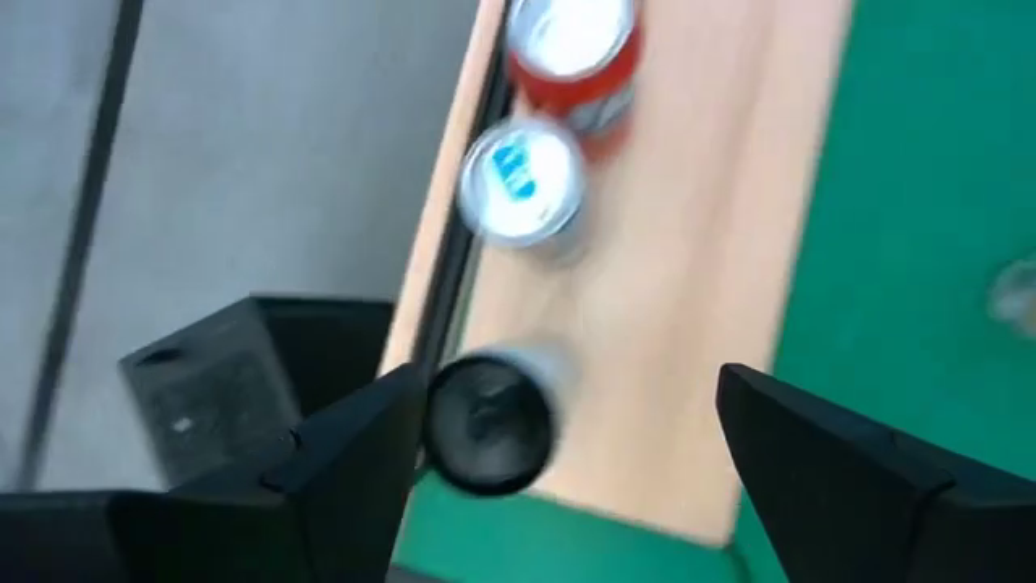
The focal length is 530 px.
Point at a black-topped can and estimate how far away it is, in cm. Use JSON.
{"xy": [484, 425], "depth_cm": 18.2}
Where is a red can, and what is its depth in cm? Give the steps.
Pixel: (570, 59)
Edge pixels: (510, 69), (635, 69)
Size in pixels = 635 − 510 = 125 px
Real size ≈ 5.7 cm
Distance from the camera = focal length × real size ÷ size in pixels = 530 × 5.7 ÷ 125 = 24.2 cm
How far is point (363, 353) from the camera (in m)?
0.92
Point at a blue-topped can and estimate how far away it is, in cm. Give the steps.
Pixel: (518, 180)
Edge pixels: (511, 249), (534, 116)
Size in pixels = √((534 − 511)² + (249 − 116)²) = 135 px
Real size ≈ 5.4 cm
Distance from the camera = focal length × real size ÷ size in pixels = 530 × 5.4 ÷ 135 = 21.2 cm
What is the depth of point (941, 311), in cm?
33.9
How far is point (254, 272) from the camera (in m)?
1.35
